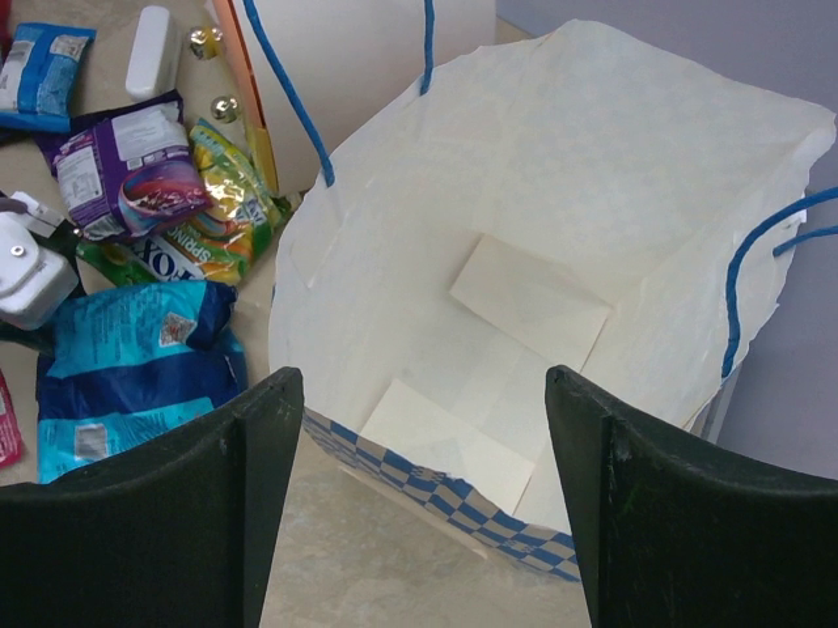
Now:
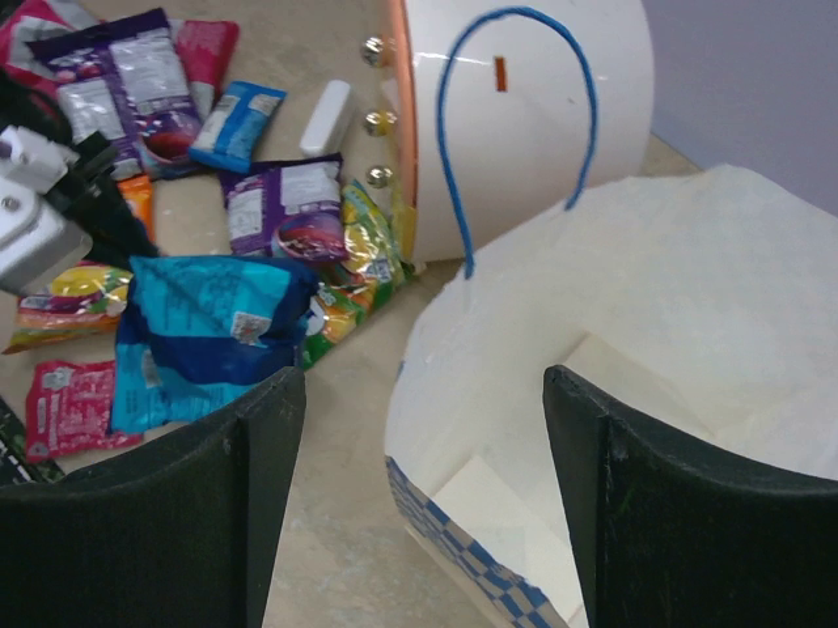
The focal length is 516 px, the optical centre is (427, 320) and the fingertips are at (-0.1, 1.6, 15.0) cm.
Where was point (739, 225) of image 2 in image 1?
[598, 86]
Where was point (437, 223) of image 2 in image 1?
[297, 144]
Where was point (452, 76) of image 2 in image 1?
out of view
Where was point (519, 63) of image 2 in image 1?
out of view
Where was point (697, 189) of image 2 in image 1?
[550, 52]
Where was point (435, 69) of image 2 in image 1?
out of view
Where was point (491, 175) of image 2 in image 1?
[339, 79]
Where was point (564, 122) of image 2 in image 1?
[408, 2]
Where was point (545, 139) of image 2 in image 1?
[390, 26]
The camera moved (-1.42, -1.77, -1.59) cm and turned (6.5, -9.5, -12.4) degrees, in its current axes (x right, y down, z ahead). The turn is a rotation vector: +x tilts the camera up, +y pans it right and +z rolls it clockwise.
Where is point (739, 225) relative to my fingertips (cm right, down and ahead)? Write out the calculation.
In image 1: (598, 86)
Lens distortion: small
Corrected for the turn = (598, 86) rotated by (-6.5, 9.5, 12.4) degrees = (733, 190)
Disparity in y = 190 - 225 = -35 px
Pixels from centre = 190 - 320 = -130 px
Depth = (focal length * move down - pixels from centre * move ahead) / disparity = (516 * (-1.77) - (-130) * (-1.59)) / (-35) = (-913.32 - 206.7) / (-35) = -1120.02 / (-35) = 32.0 cm
Right of the camera: about 19.6 cm
Down from the camera: about -6.0 cm
Offset = (right, down, depth) - fingertips = (19.6, -6.0, 32.0) - (-0.1, 1.6, 15.0) = (19.7, -7.6, 17.0) cm
Between the fingers? no
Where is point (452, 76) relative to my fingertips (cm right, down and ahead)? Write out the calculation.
In image 1: out of view, so can't triangulate
Depth by eye: about 32.0 cm
Right of the camera: about 1.5 cm
Down from the camera: about -15.3 cm
Offset = (right, down, depth) - fingertips = (1.5, -15.3, 32.0) - (-0.1, 1.6, 15.0) = (1.6, -16.9, 17.0) cm
Between the fingers? no
